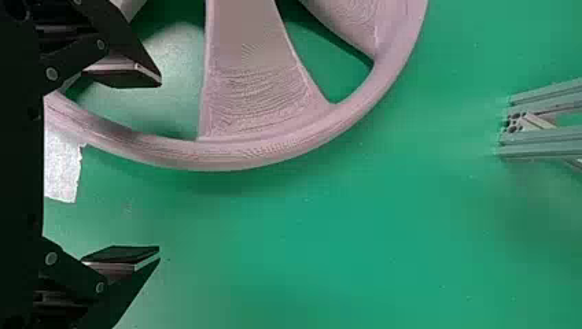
- How distant is the spot at pixel (423, 244) from the spot at pixel (61, 155)?
(A) 74 cm
(B) 123 cm
(C) 45 cm
(D) 27 cm
- D
- Does the camera see the spot at pixel (228, 161) from a shorter distance than the spot at pixel (245, 200)?
(A) No
(B) Yes
- B
- Which object has the greater depth, the spot at pixel (236, 15) or the spot at pixel (249, 280)?
(A) the spot at pixel (249, 280)
(B) the spot at pixel (236, 15)
- A
- Tell me the distance from the viewpoint to the spot at pixel (298, 19).
(A) 22 cm
(B) 13 cm
- A
- Compute the depth of the spot at pixel (423, 244) in camera coordinates.
(A) 25 cm
(B) 48 cm
- A
- Could you work out the distance between the spot at pixel (249, 280) and the spot at pixel (228, 161)?
(A) 10 cm
(B) 5 cm
- A
